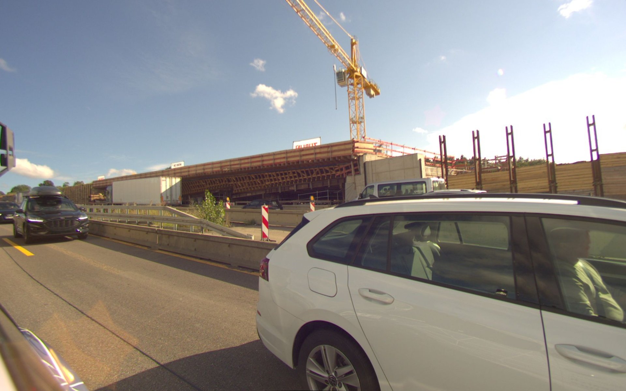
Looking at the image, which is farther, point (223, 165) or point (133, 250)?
point (223, 165)

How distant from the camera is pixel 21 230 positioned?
11.6 meters

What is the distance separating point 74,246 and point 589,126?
25.1m

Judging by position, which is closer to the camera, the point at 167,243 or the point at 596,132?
the point at 167,243

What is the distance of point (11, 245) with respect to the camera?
11372mm

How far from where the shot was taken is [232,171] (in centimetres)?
3765

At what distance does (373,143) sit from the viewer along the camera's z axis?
2902cm

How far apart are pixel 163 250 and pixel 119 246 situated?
259 centimetres

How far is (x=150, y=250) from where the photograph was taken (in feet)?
32.2

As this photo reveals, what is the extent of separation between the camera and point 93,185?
6605 cm

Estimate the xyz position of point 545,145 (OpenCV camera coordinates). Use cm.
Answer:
(1413, -284, 1931)

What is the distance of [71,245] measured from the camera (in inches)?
437

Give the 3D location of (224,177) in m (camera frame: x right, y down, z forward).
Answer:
(-10.55, -2.07, 41.01)

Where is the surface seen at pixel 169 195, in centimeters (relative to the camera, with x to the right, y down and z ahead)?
(-1561, 7, 3664)

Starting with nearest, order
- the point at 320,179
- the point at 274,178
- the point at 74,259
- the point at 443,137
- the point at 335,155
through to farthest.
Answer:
the point at 74,259
the point at 443,137
the point at 335,155
the point at 320,179
the point at 274,178

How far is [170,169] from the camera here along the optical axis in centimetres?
4655

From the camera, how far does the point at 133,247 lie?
34.2ft

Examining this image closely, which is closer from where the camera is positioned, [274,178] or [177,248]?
[177,248]

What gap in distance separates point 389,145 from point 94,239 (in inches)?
1010

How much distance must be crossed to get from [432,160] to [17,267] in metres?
35.7

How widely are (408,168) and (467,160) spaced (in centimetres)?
1621

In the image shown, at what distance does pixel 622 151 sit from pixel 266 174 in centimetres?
2898

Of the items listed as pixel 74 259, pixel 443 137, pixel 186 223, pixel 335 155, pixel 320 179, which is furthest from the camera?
pixel 320 179
